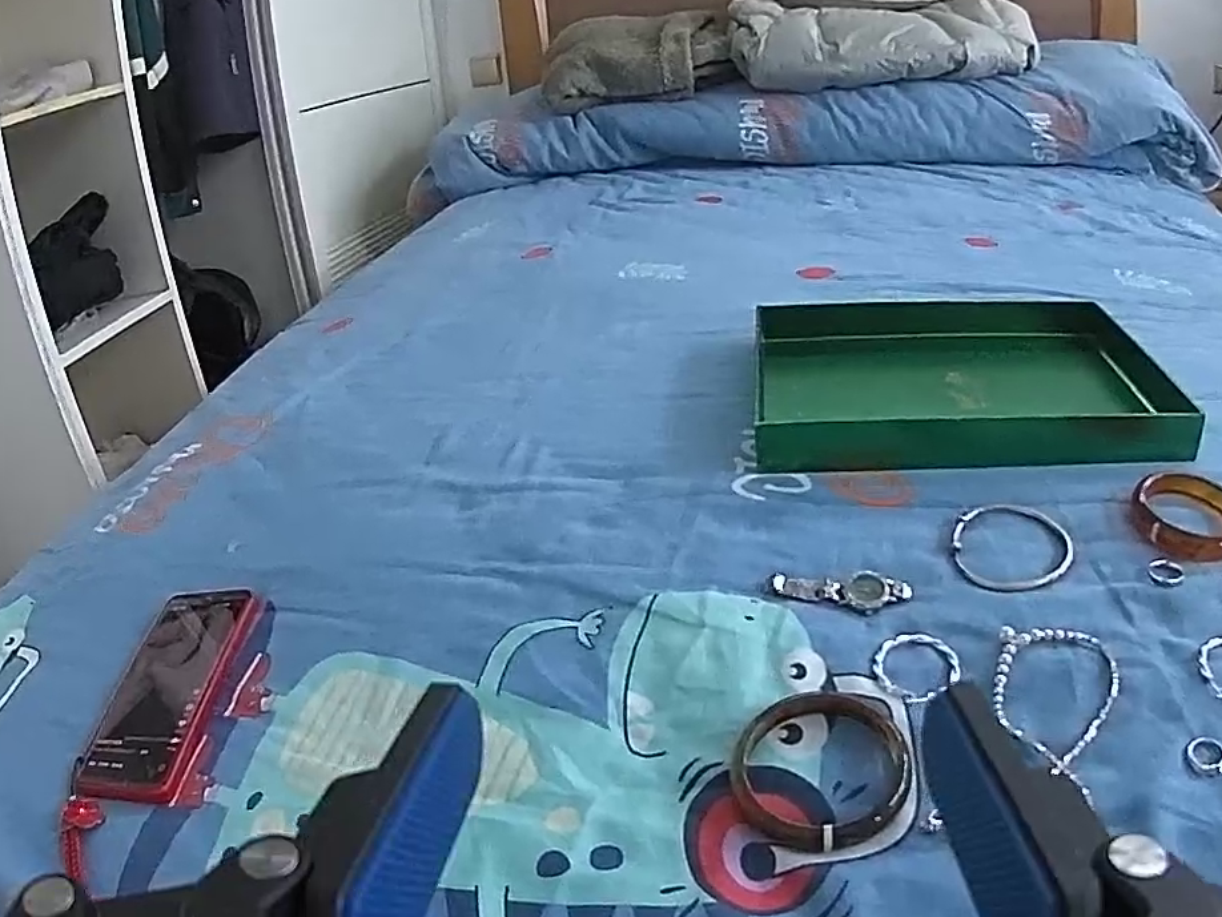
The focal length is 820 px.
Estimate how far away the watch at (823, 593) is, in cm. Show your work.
True size ≈ 7.4 cm
Edges: (768, 593), (912, 593)
Size in pixels = 912 - 768 = 144 px
Depth = focal length · true size / size in pixels = 820 · 7.4 / 144 = 42.1 cm
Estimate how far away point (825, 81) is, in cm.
135.8
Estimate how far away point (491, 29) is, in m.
1.84
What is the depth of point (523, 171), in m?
1.45
